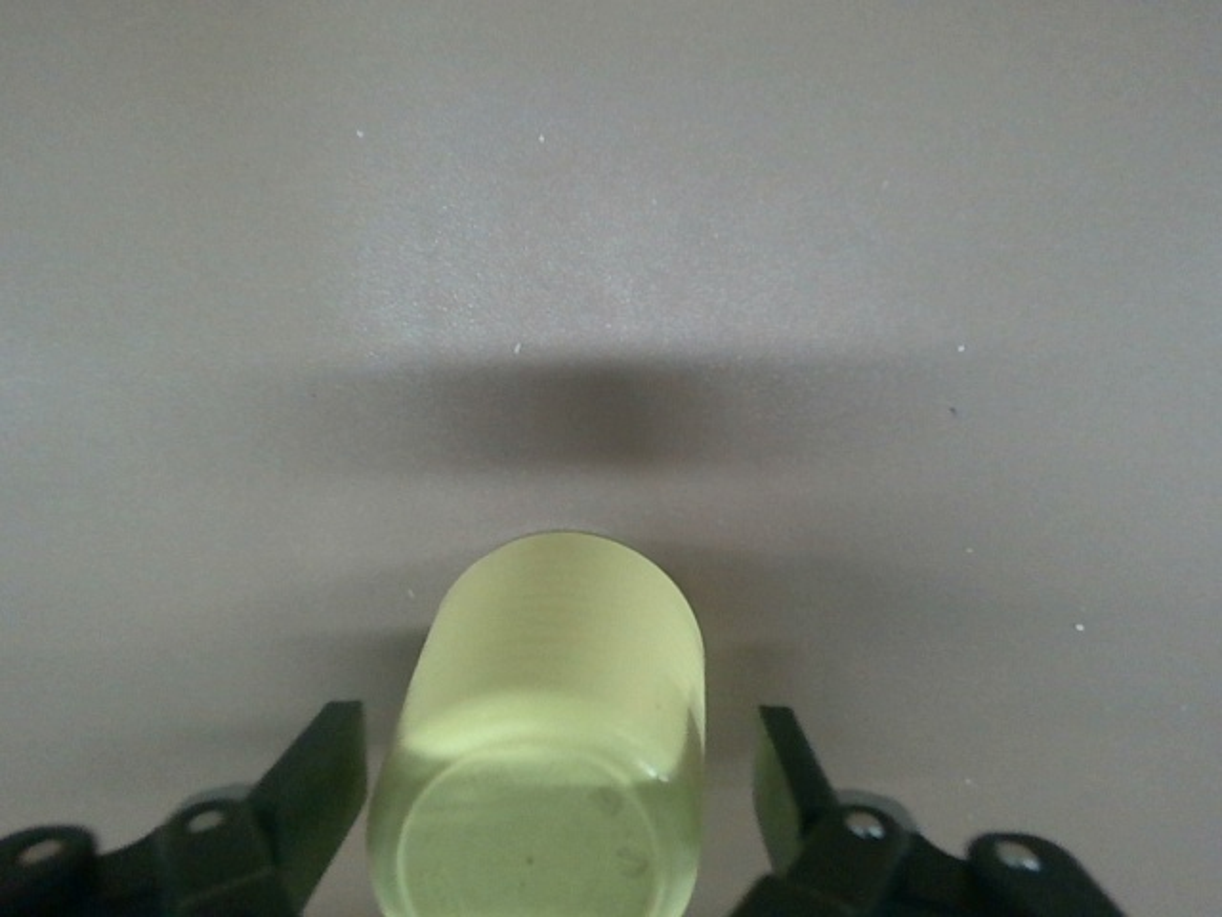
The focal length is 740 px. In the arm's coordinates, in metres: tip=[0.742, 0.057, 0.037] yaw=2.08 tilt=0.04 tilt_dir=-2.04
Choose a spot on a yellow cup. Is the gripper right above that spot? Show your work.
Yellow cup: pixel (537, 793)
Spot straight below the gripper: (566, 730)
Gap right in the picture ~ -0.001 m
Gap up in the picture ~ 0.010 m, ignoring height (the point only appears below the landing spot because of the viewpoint)
Picture right, in the arm's axes = (cos(yaw), sin(yaw)) = (cos(2.08), sin(2.08)) = (-0.487, 0.873)
Picture up, in the arm's axes = (-sin(yaw), cos(yaw)) = (-0.873, -0.487)
Move = gap right * picture right + gap up * picture up = -0.001 * (-0.487, 0.873) + 0.010 * (-0.873, -0.487) = (-0.008, -0.006) m
New position = tip + move = (0.742, 0.057) + (-0.008, -0.006) = (0.734, 0.051) m
Distance to move = sqrt((-0.008)**2 + (-0.006)**2) = 0.010 m
Lined up (within 0.02 m)? 0.010 < 0.02, so yes
